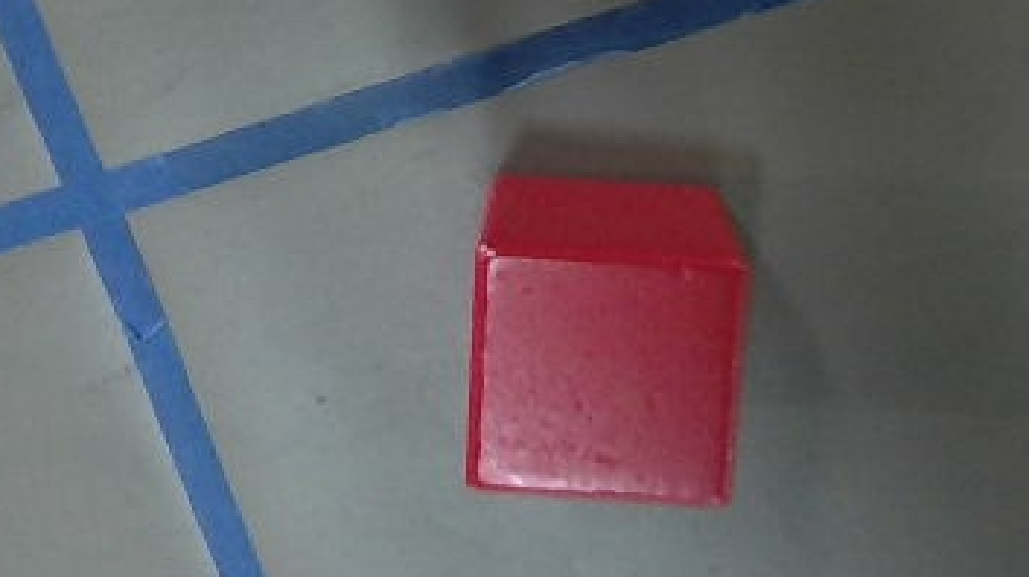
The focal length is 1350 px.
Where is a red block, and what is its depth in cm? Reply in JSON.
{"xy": [610, 281], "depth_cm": 23.9}
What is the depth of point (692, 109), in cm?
27.7
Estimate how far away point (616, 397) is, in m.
0.24
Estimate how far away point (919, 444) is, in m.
0.29
